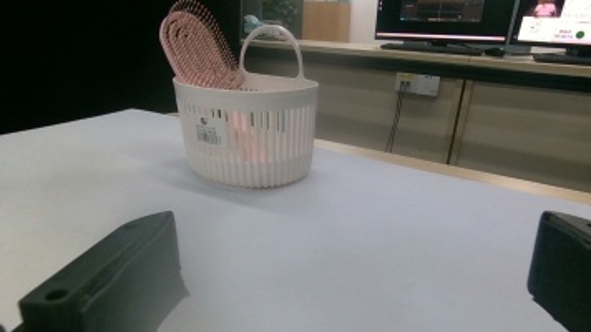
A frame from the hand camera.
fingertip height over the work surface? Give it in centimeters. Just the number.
10.8
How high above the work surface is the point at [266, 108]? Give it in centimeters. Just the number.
8.5
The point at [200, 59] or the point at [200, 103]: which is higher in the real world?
point at [200, 59]
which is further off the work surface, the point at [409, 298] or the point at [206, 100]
point at [206, 100]
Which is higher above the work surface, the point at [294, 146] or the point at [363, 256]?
point at [294, 146]
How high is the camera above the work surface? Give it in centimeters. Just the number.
16.4
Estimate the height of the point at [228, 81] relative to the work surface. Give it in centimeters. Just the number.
9.1
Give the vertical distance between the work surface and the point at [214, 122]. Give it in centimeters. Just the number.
7.0
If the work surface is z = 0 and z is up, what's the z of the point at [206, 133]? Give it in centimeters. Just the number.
5.7
